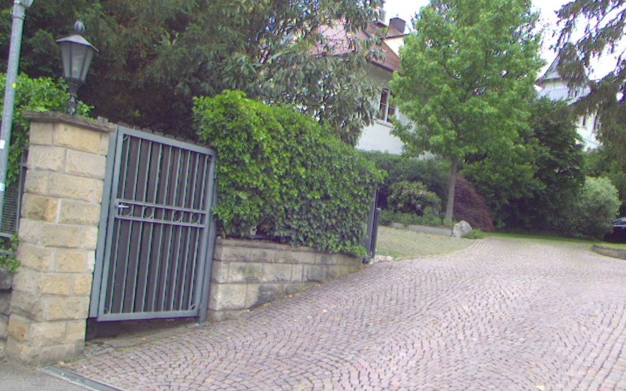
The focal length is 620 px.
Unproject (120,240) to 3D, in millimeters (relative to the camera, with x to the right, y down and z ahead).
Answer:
(-1862, 430, 6029)

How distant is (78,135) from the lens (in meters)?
5.43

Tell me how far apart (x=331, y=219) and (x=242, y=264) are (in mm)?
1833

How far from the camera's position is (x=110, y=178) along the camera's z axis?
586 centimetres

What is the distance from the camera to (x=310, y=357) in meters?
5.83

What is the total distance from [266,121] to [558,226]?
26077 millimetres

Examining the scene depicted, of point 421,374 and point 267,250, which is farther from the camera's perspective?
point 267,250

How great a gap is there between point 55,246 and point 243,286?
2.50m

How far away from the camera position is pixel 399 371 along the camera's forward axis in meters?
5.50

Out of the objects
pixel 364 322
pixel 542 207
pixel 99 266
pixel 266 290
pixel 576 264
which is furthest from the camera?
pixel 542 207

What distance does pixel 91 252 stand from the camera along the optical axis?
5588mm

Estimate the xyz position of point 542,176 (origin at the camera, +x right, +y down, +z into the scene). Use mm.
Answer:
(9480, -743, 25291)

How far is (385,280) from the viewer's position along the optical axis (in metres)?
8.71

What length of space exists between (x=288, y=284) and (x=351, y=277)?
125 centimetres

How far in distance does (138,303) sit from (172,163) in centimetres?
143

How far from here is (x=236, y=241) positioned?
7.20 meters

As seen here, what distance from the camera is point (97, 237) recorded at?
18.6ft

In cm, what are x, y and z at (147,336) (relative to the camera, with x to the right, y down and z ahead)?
(-172, 142, 636)

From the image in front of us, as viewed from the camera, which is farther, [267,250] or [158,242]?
[267,250]

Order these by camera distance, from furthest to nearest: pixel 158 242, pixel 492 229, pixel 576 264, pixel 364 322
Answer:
pixel 492 229, pixel 576 264, pixel 364 322, pixel 158 242

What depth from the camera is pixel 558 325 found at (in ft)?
22.5

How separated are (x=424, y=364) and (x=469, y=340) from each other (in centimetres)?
97

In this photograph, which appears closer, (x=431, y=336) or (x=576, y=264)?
(x=431, y=336)
